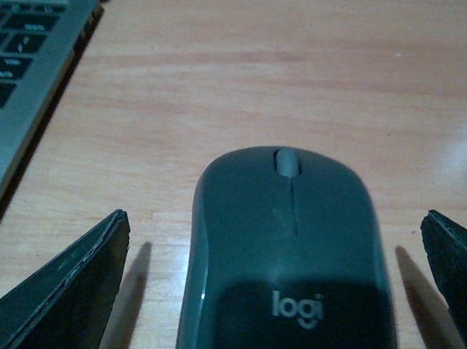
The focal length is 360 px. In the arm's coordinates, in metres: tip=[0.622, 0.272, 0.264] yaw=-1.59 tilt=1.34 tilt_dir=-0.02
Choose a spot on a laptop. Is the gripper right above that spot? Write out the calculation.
Laptop: pixel (8, 96)
Going straight down, the gripper lands at: (271, 224)
Offset right in the image ≈ -0.105 m
Offset up in the image ≈ 0.063 m
Image right, in the arm's axes = (cos(yaw), sin(yaw)) = (cos(-1.59), sin(-1.59)) = (-0.019, -1.000)
Image up, in the arm's axes = (-sin(yaw), cos(yaw)) = (1.000, -0.019)
Move = offset right * image right + offset up * image up = -0.105 * (-0.019, -1.000) + 0.063 * (1.000, -0.019) = (0.065, 0.104) m
Goal = tip + move = (0.622, 0.272) + (0.065, 0.104) = (0.687, 0.376) m
Distance to move = sqrt(0.065^2 + 0.104^2) = 0.123 m
Lined up (within 0.02 m)? 0.123 >= 0.02, so no
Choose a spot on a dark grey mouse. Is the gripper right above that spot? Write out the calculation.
Dark grey mouse: pixel (287, 258)
Going straight down, the gripper lands at: (271, 224)
Offset right in the image ≈ 0.003 m
Offset up in the image ≈ -0.014 m
Image right, in the arm's axes = (cos(yaw), sin(yaw)) = (cos(-1.59), sin(-1.59)) = (-0.019, -1.000)
Image up, in the arm's axes = (-sin(yaw), cos(yaw)) = (1.000, -0.019)
Move = offset right * image right + offset up * image up = 0.003 * (-0.019, -1.000) + (-0.014) * (1.000, -0.019) = (-0.014, -0.003) m
Goal = tip + move = (0.622, 0.272) + (-0.014, -0.003) = (0.608, 0.269) m
Distance to move = sqrt((-0.014)^2 + (-0.003)^2) = 0.014 m
Lined up (within 0.02 m)? 0.014 < 0.02, so yes
